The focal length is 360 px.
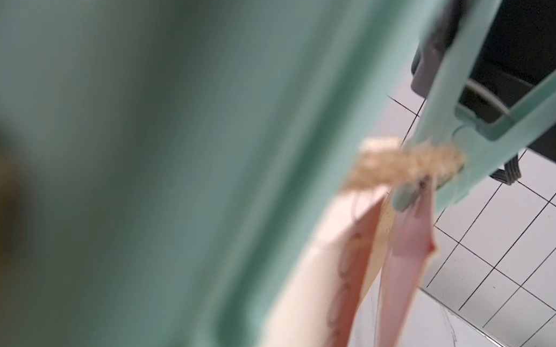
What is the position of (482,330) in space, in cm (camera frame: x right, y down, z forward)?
(41.9, 30.4, 66.4)

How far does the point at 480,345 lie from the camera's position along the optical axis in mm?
577

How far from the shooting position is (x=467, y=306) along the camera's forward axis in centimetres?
66.8

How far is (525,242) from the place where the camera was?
56.5cm

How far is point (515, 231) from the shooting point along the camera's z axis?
0.571 m

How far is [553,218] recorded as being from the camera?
0.527 meters

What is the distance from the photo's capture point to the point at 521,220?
0.559 meters

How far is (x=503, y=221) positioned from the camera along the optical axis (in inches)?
22.76

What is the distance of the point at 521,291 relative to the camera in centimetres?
59.5

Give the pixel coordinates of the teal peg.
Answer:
(529, 108)
